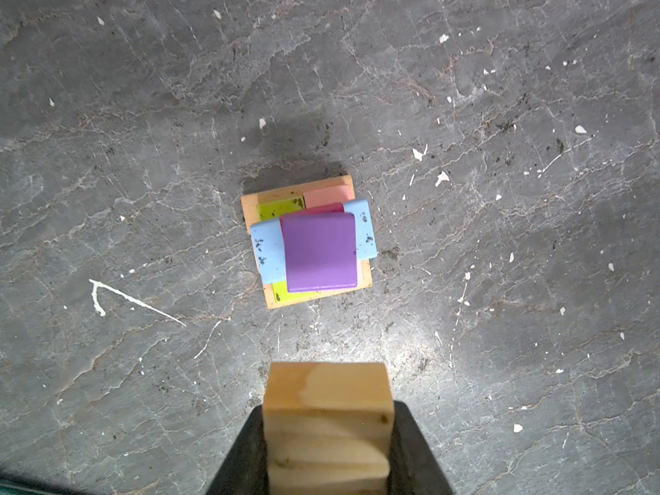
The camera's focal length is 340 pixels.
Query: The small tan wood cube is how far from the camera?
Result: 7.8 centimeters
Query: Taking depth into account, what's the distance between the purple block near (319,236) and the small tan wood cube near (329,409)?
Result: 8.5 centimeters
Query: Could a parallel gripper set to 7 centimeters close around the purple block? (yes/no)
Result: Yes
